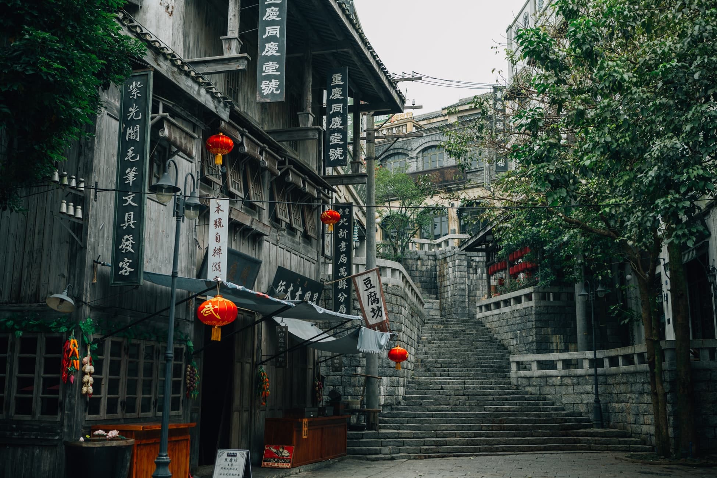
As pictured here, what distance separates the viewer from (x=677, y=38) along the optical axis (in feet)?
43.1

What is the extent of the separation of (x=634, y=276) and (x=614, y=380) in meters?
5.74

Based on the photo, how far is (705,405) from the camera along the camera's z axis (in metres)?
17.4

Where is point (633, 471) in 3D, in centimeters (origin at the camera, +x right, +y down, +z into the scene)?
(587, 496, 1496)

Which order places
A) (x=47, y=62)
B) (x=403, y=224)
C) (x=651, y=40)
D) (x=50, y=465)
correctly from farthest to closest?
(x=403, y=224)
(x=651, y=40)
(x=50, y=465)
(x=47, y=62)

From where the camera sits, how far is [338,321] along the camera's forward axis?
2056cm

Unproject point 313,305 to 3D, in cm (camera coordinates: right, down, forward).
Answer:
(-86, 127, 1349)

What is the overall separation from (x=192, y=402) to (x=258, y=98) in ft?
19.8

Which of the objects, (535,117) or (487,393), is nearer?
(535,117)

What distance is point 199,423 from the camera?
532 inches

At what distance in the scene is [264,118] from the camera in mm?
17234

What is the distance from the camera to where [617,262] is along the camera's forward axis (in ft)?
73.2

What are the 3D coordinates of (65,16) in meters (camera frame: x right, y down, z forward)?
(-3.47, -2.63, 8.28)

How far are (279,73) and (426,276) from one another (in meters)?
27.5

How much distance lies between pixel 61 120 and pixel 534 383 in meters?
18.5

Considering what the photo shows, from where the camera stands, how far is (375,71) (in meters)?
19.0

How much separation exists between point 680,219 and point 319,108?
10869mm

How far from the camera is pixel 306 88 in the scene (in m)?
16.8

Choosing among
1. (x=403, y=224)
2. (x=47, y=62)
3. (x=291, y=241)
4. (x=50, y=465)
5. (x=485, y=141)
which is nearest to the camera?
(x=47, y=62)

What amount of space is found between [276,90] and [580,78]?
7.95m

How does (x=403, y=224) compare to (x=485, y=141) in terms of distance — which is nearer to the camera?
(x=485, y=141)

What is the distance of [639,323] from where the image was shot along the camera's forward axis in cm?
2494
